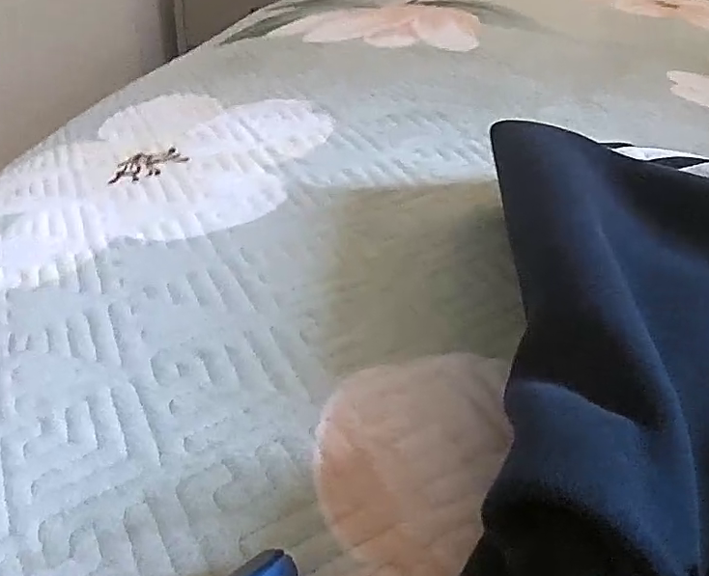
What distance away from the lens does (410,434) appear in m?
0.187

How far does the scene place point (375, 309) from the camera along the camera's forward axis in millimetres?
235

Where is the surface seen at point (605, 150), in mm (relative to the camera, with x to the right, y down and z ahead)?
(84, -49, 237)

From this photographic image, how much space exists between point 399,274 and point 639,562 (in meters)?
0.153

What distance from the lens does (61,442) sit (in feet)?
0.633

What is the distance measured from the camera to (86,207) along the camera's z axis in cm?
31.4

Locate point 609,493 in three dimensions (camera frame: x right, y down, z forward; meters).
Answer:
(0.044, 0.036, 0.117)

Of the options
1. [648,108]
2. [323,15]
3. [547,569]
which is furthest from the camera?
[323,15]

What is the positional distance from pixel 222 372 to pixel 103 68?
1289mm

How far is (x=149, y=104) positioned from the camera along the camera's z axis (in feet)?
1.403

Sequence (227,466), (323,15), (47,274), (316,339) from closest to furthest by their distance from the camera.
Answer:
(227,466)
(316,339)
(47,274)
(323,15)

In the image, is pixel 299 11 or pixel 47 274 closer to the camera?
pixel 47 274

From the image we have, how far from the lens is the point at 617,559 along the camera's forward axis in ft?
0.367

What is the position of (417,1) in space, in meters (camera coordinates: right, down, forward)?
(0.048, -0.267, 0.633)

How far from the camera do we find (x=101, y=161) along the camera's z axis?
0.357 m

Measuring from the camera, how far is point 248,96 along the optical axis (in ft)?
1.376

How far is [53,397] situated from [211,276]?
73 mm

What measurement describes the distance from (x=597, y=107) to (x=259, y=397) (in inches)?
11.22

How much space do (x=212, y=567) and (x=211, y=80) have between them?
362mm

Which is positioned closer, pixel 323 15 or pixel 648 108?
pixel 648 108

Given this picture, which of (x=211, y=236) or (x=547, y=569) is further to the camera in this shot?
(x=211, y=236)

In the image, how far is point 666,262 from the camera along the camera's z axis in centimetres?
20.6

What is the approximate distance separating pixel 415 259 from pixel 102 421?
121 millimetres
